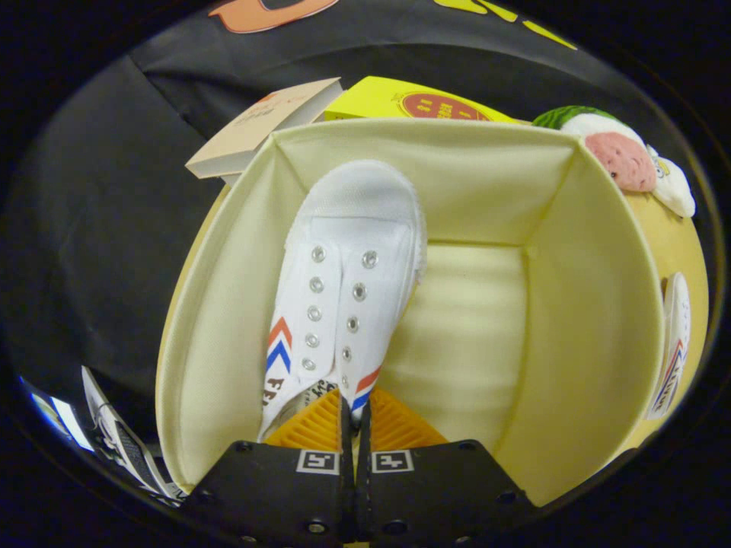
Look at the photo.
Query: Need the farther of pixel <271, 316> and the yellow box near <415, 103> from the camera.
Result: The yellow box near <415, 103>, by depth.
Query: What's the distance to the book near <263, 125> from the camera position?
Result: Its depth is about 24 cm.
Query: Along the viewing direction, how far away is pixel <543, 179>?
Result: I'd say 11 cm.
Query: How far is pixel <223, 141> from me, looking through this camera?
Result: The camera is 25 cm from pixel <223, 141>.
